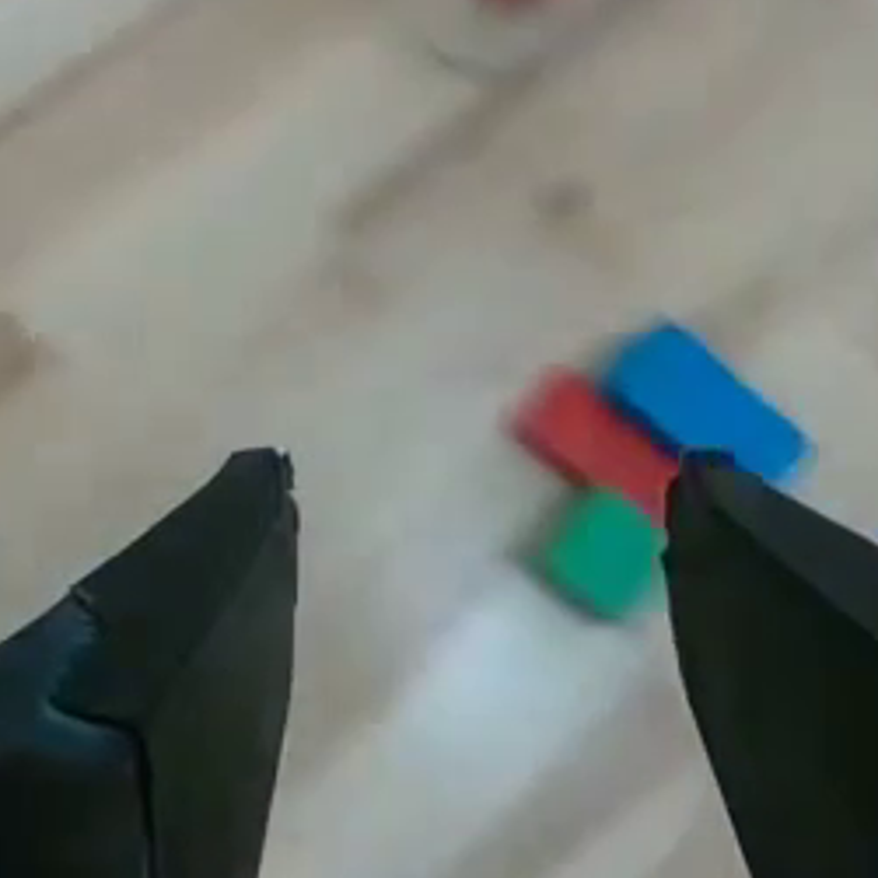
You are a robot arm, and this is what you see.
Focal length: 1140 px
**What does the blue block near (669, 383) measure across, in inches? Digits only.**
1.2

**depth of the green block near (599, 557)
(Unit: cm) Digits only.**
33.3

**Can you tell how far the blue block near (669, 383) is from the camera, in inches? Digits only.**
13.7

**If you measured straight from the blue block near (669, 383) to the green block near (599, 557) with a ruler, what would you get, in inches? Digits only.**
2.3

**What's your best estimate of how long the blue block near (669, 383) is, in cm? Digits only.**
6.3

